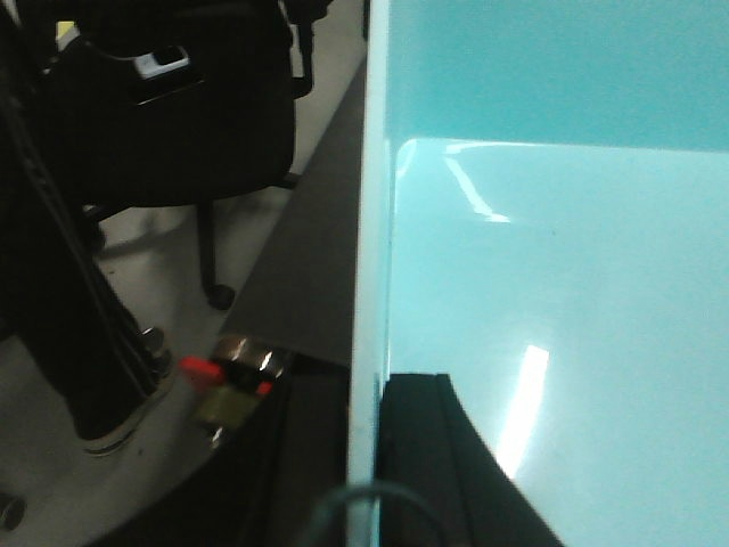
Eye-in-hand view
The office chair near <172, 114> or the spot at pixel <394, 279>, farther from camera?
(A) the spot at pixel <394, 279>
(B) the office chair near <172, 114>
B

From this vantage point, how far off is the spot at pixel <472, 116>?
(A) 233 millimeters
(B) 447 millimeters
A

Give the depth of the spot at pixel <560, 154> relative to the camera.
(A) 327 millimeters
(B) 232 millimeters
B

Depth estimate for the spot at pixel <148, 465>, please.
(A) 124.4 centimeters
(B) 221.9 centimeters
A

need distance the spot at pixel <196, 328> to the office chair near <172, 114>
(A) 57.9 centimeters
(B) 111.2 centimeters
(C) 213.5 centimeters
A

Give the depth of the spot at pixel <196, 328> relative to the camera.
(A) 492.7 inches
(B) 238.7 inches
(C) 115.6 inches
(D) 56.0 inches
D

